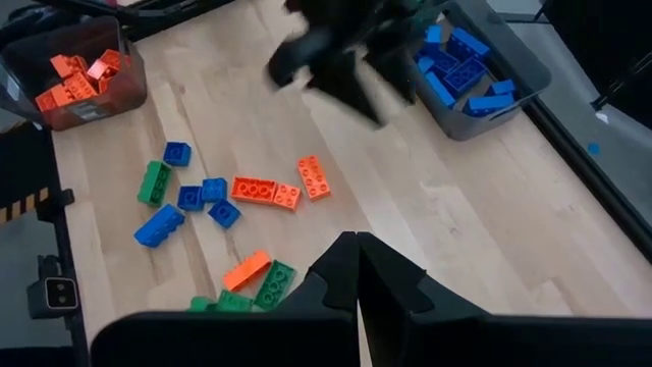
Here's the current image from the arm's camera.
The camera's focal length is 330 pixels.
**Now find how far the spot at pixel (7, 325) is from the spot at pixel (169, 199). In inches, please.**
54.8 inches.

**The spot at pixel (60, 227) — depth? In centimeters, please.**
51.0 centimeters.

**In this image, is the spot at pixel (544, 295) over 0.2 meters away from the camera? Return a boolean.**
True

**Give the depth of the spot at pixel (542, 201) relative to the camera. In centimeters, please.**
46.4 centimeters.

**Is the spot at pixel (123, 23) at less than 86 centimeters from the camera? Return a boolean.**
True

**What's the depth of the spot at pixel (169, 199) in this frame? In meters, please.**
0.511 meters.

